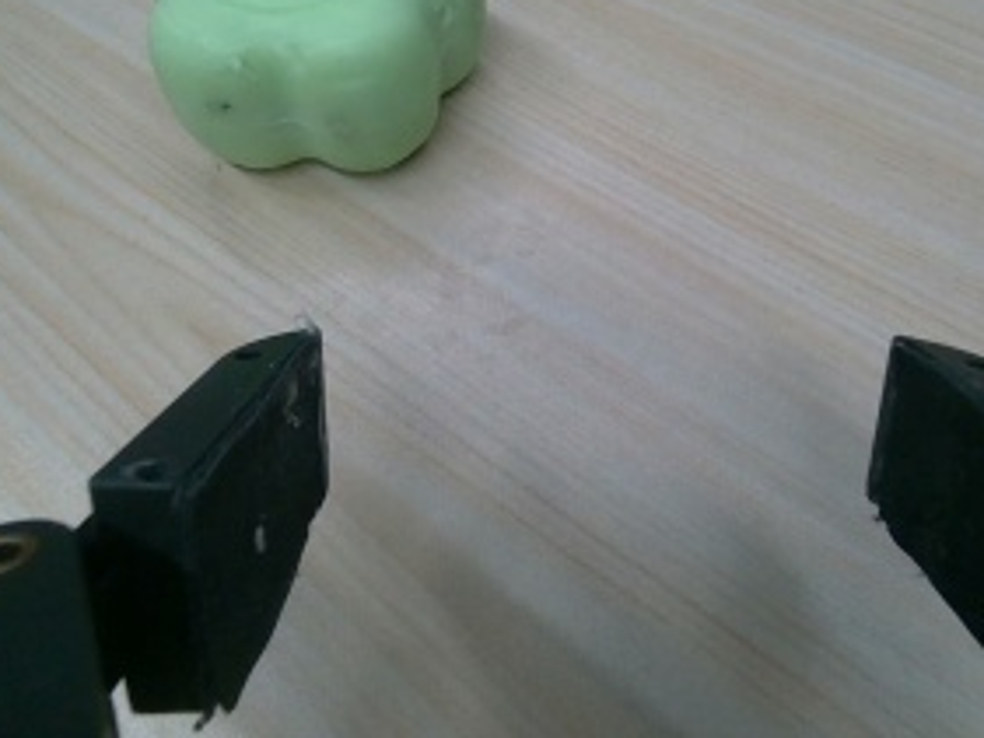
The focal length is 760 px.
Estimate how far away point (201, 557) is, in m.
0.063
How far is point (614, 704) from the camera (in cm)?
11.0
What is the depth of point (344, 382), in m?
0.135
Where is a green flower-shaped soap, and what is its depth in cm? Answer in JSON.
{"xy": [313, 22], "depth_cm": 12.9}
